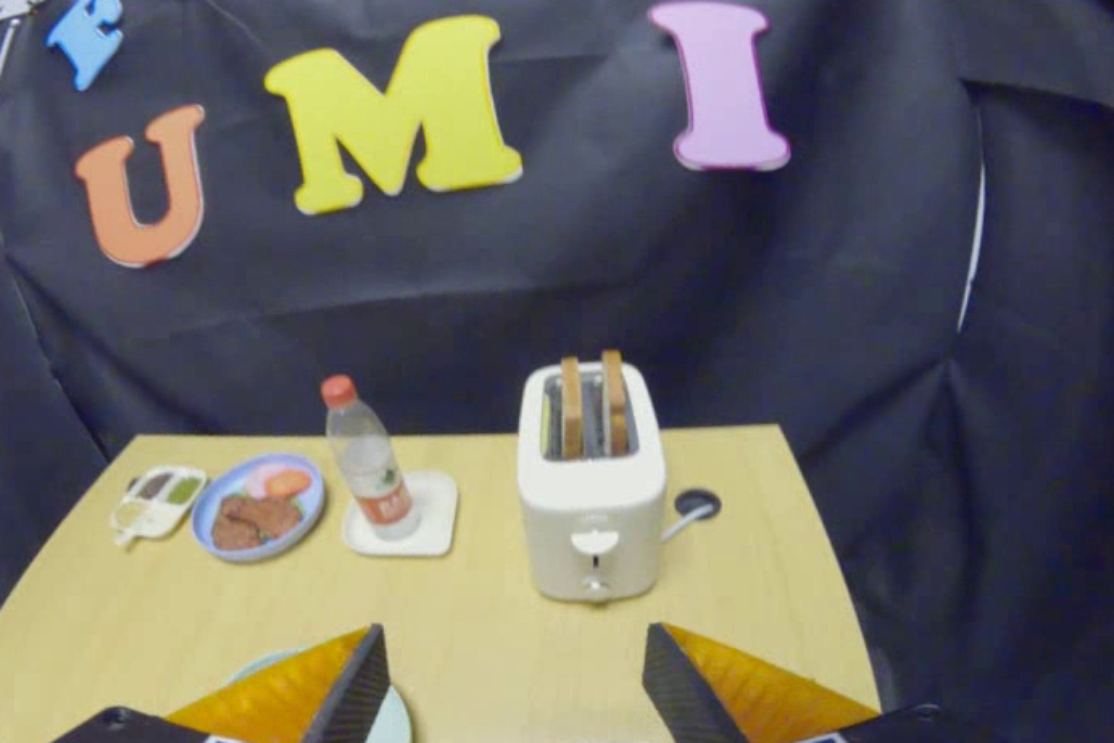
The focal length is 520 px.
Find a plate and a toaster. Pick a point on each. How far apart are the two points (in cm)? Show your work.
Plate: pixel (242, 481), depth ≈ 66.5 cm
Toaster: pixel (594, 473), depth ≈ 40.6 cm
Offset across the image ≈ 46.0 cm
Depth offset = 66.5 − 40.6 = 25.9 cm
Total distance = √(offset across the image² + depth offset²) = √(46.0² + 25.9²) = 52.8 cm
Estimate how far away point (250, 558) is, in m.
0.54
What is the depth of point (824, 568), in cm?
45.7
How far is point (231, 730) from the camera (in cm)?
7.3
